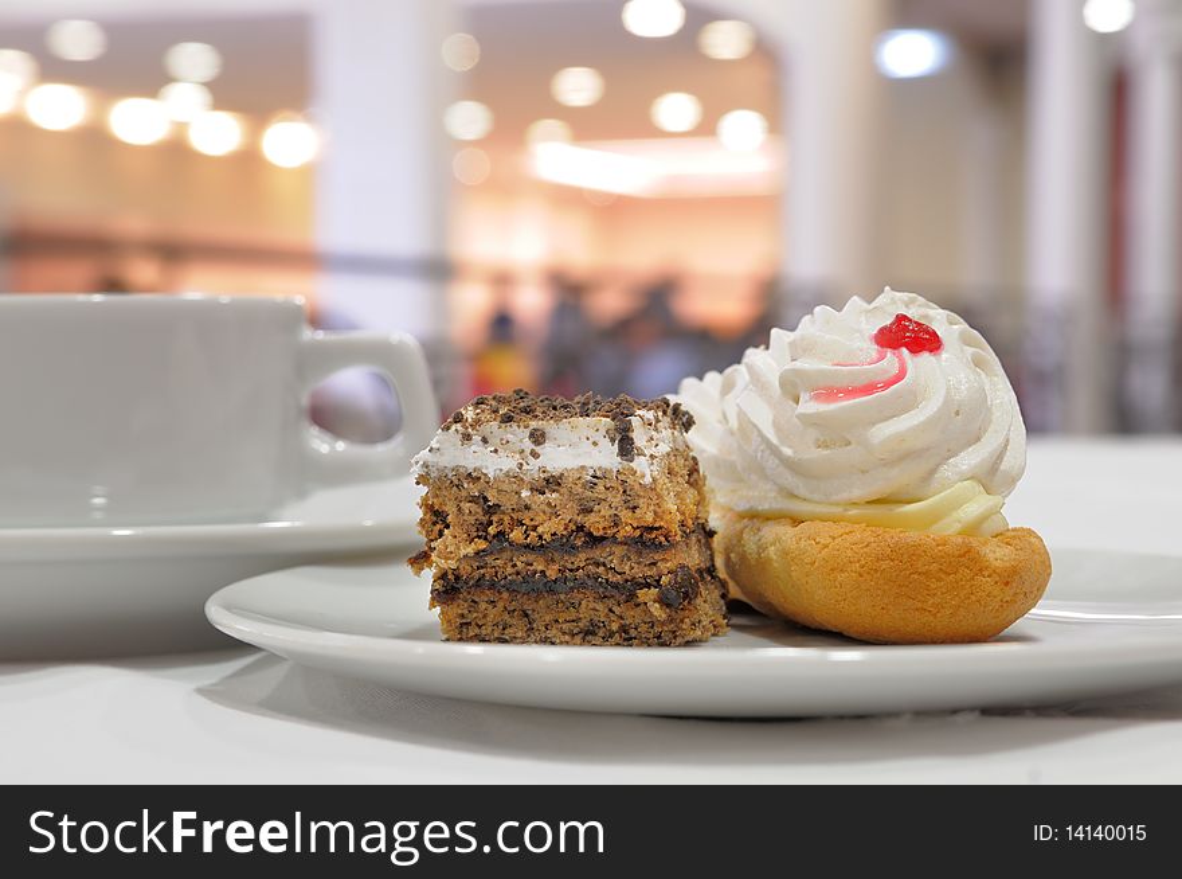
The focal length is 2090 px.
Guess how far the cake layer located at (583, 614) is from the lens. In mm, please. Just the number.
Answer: 321
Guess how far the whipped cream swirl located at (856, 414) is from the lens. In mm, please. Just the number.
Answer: 331
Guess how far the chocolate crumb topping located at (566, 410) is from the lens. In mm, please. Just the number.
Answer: 321
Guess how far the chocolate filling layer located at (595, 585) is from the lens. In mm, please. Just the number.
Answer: 320
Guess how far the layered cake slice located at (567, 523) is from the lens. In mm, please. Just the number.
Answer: 320
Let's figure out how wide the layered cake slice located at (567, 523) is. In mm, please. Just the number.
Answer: 46
